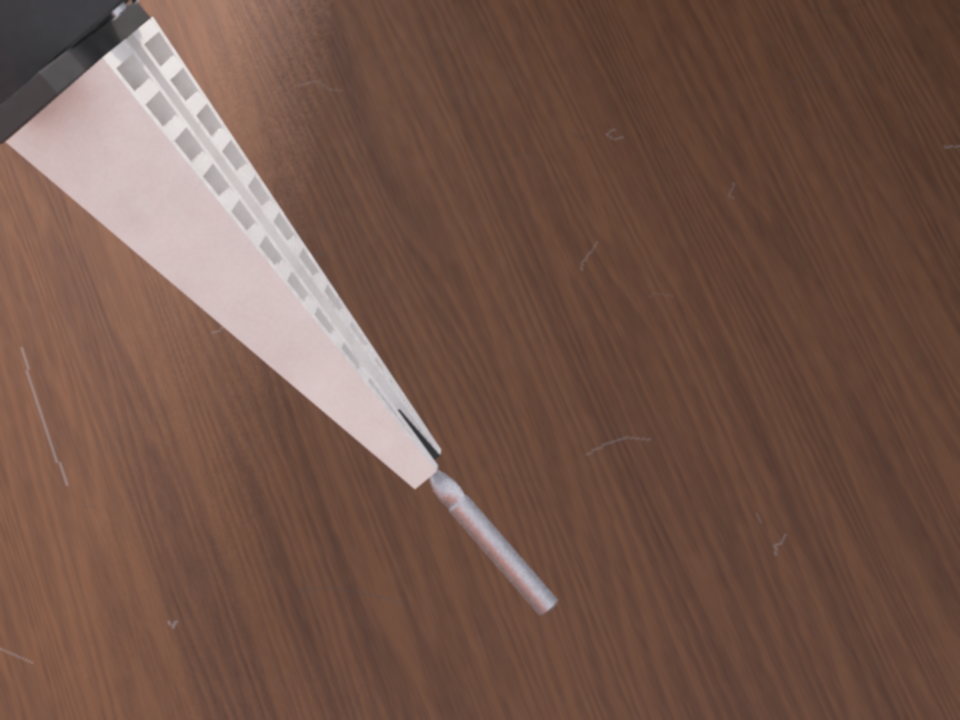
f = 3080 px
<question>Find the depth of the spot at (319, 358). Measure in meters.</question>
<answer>0.670 metres.</answer>
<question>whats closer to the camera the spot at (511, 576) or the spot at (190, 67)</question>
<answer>The spot at (511, 576) sits closer.</answer>
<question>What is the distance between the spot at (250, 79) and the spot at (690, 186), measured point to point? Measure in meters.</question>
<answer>Roughly 0.146 metres in a straight line.</answer>
